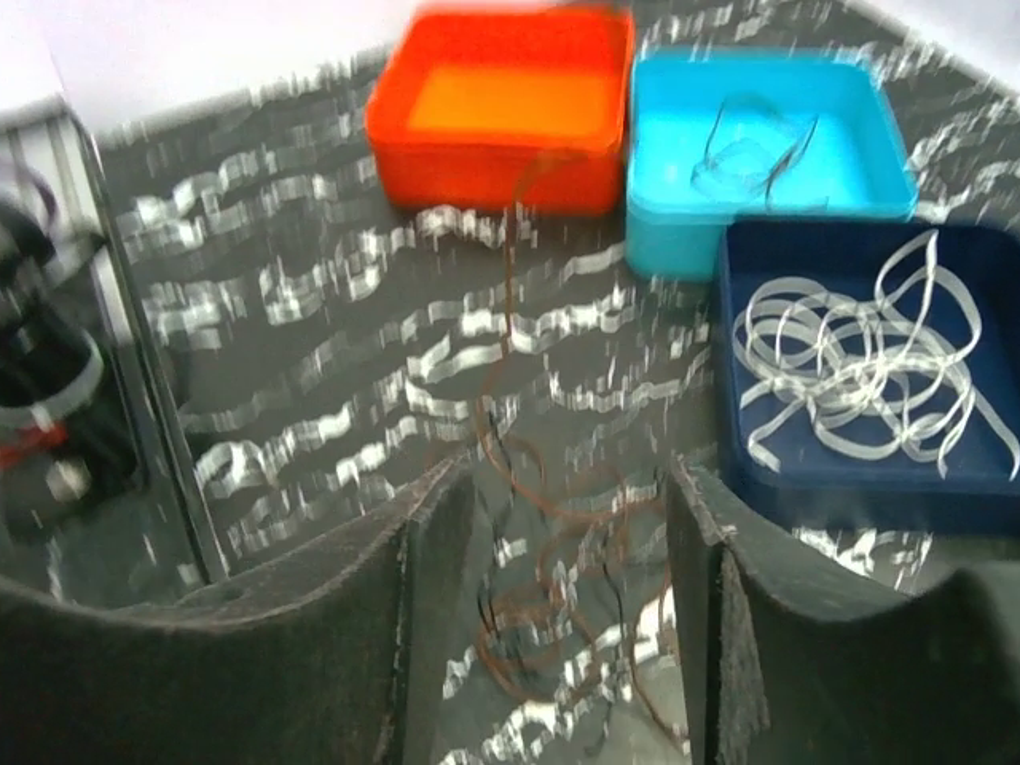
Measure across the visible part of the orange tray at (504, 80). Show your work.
Actual size ≈ 20.6 cm
Edges: (371, 101), (625, 112)
Size in the image = √((625 - 371)² + (112 - 101)²) = 254 px
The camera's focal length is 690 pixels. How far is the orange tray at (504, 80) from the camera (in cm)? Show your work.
Depth = focal length · actual size / size in the image = 690 · 20.6 / 254 = 56.0 cm
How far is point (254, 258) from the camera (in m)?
0.49
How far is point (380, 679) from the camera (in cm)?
8.5
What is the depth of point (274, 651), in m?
0.06
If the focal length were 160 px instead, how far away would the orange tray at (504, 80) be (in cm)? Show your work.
Depth = focal length · actual size / size in the image = 160 · 20.6 / 254 = 13.0 cm
